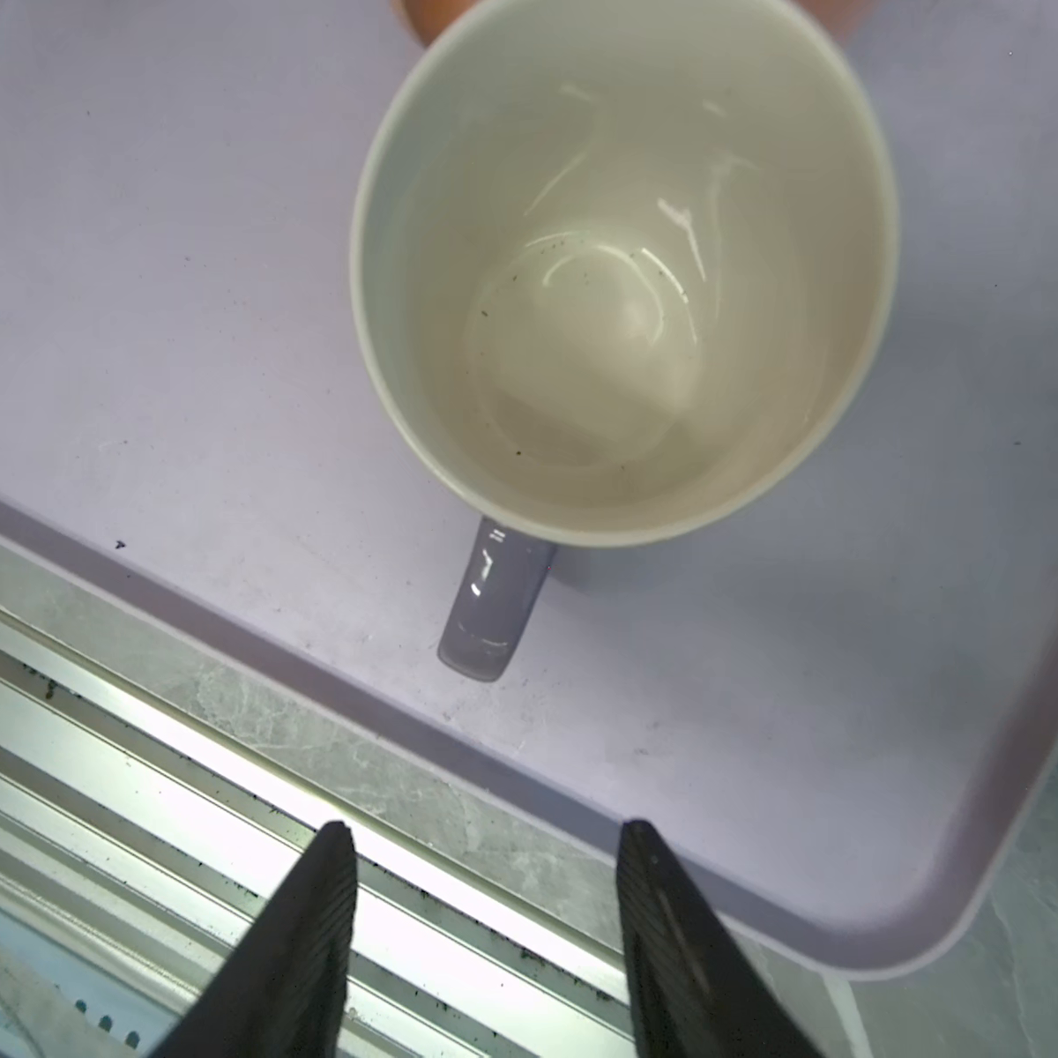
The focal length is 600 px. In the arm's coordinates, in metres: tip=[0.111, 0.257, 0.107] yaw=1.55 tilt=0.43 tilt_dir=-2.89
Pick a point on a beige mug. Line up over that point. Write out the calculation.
Beige mug: pixel (625, 222)
Where the gripper would land: (514, 668)
Error right in the picture ≈ 0.030 m
Error up in the picture ≈ 0.123 m
Picture right, in the arm's axes = (cos(yaw), sin(yaw)) = (cos(1.55), sin(1.55)) = (0.021, 1.000)
Picture up, in the arm's axes = (-sin(yaw), cos(yaw)) = (-1.000, 0.021)
Move = error right × picture right + error up × picture up = 0.030 × (0.021, 1.000) + 0.123 × (-1.000, 0.021) = (-0.122, 0.033) m
Goal = tip + move = (0.111, 0.257) + (-0.122, 0.033) = (-0.011, 0.290) m
Length of the move = √((-0.122)² + 0.033²) = 0.126 m
Lined up before the move (within 0.02 m)? 0.126 ≥ 0.02, so no
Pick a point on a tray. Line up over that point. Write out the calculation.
Tray: pixel (808, 681)
Where the gripper would land: (514, 668)
Error right in the picture ≈ 0.088 m
Error up in the picture ≈ -0.001 m
Picture right, in the arm's axes = (cos(yaw), sin(yaw)) = (cos(1.55), sin(1.55)) = (0.021, 1.000)
Picture up, in the arm's axes = (-sin(yaw), cos(yaw)) = (-1.000, 0.021)
Move = error right × picture right + error up × picture up = 0.088 × (0.021, 1.000) + (-0.001) × (-1.000, 0.021) = (0.003, 0.088) m
Goal = tip + move = (0.111, 0.257) + (0.003, 0.088) = (0.114, 0.345) m
Length of the move = √(0.003² + 0.088²) = 0.088 m
Lined up before the move (within 0.02 m)? 0.088 ≥ 0.02, so no
